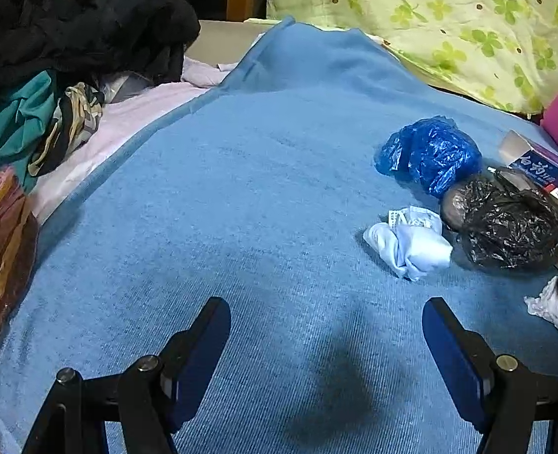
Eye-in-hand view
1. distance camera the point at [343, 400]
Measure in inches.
The camera is separated from the point at [343, 400] by 5.2 inches.
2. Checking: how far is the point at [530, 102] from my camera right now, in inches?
The point at [530, 102] lies at roughly 23.2 inches from the camera.
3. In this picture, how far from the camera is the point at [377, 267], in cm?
The distance between the lens and the point at [377, 267] is 19.3 centimetres.
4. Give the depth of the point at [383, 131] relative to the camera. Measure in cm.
In this image, the depth of the point at [383, 131] is roughly 35.0 centimetres.
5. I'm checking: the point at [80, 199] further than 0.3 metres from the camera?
no
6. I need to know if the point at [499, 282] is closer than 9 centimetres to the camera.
no
